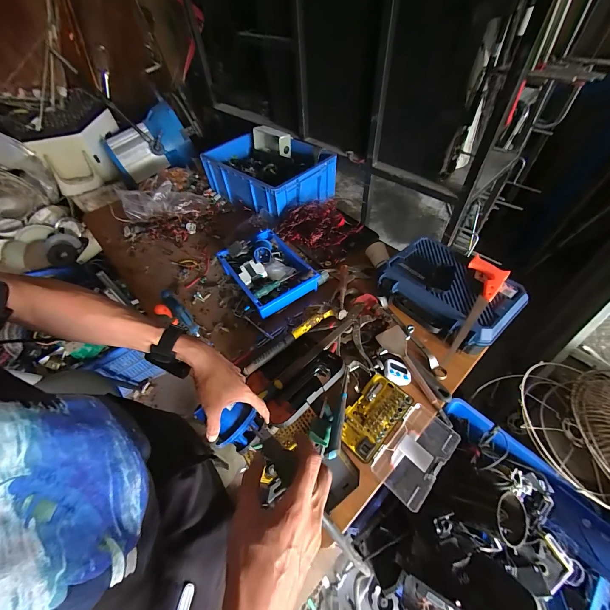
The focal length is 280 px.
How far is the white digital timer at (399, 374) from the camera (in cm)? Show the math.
Endpoints: (397, 360), (397, 385)
Physical span ≈ 6.4 cm
Span in the image = 385 − 360 = 25 px
Distance = focal length × physical span / span in the image = 280 × 6.4 / 25 = 71.7 cm
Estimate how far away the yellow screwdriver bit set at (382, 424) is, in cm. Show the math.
Endpoints: (398, 386), (349, 449)
Physical span ≈ 18.5 cm
Span in the image = √((398 − 349)² + (449 − 386)²) = 80 px
Distance = focal length × physical span / span in the image = 280 × 18.5 / 80 = 64.8 cm
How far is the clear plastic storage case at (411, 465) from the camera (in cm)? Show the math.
Endpoints: (447, 416), (390, 492)
Physical span ≈ 20.6 cm
Span in the image = √((447 − 390)² + (492 − 416)²) = 95 px
Distance = focal length × physical span / span in the image = 280 × 20.6 / 95 = 60.7 cm
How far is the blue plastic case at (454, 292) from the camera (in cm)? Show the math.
Endpoints: (389, 258), (504, 329)
Physical span ≈ 39.2 cm
Span in the image = √((504 − 389)² + (329 − 258)²) = 135 px
Distance = focal length × physical span / span in the image = 280 × 39.2 / 135 = 81.3 cm
